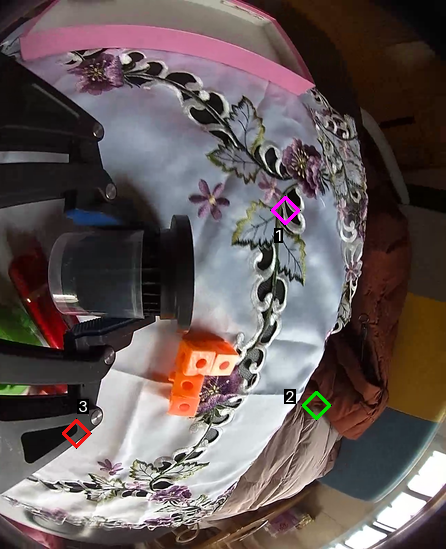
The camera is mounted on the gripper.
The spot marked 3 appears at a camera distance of 2 inches.
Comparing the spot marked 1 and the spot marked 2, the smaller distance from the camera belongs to the spot marked 1.
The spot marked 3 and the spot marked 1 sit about 8 inches from each other.
